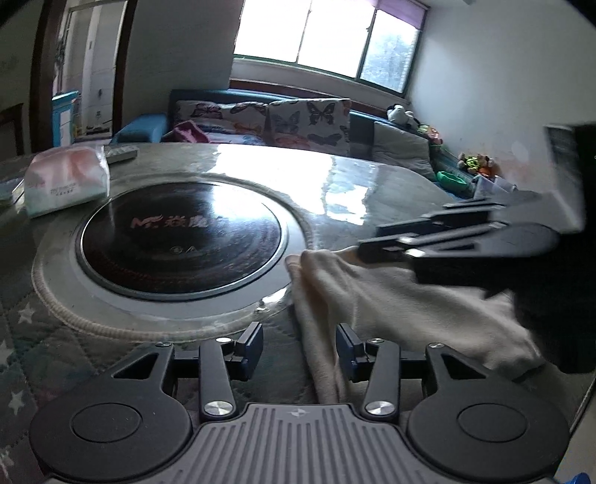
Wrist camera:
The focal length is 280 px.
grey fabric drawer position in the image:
not visible
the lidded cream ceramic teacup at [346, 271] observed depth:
not in this picture
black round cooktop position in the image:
[183, 235]
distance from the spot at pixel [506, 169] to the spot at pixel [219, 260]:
2.460 m
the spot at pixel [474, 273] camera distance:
0.121 m
